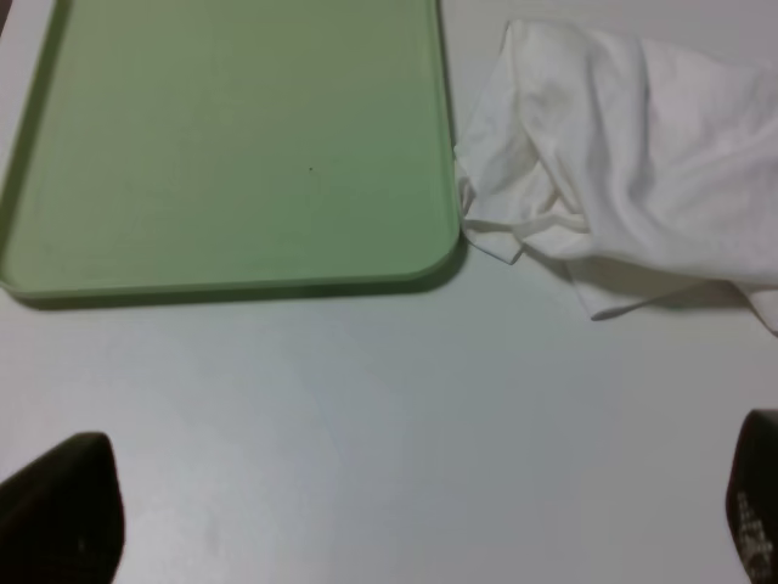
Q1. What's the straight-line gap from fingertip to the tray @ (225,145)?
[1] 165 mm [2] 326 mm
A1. 2

